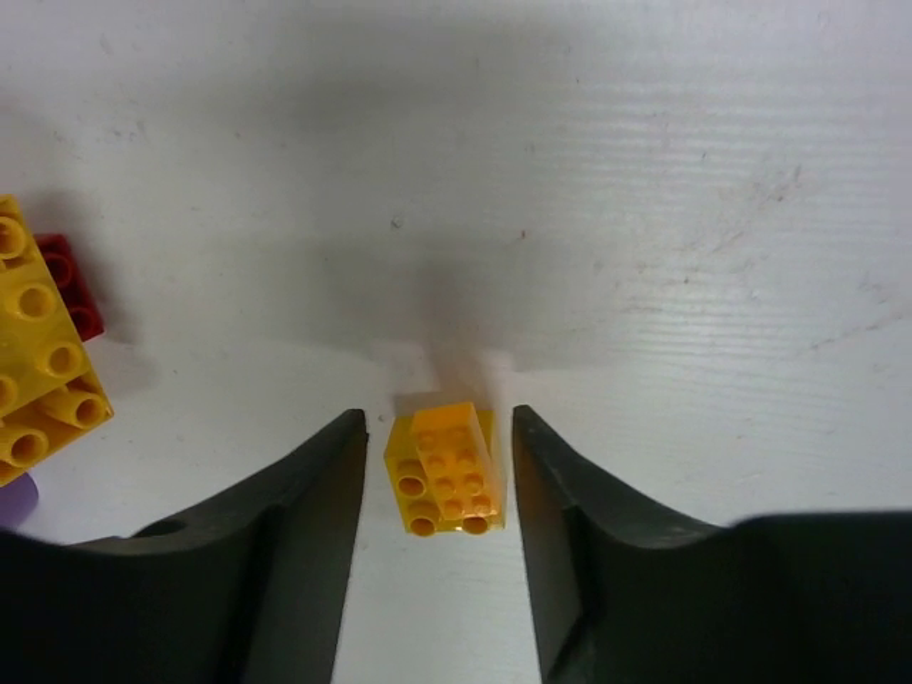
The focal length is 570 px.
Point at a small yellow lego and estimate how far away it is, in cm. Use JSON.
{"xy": [445, 469], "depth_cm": 15.3}
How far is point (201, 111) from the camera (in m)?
0.138
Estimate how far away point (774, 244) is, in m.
0.141
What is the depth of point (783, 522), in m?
0.034
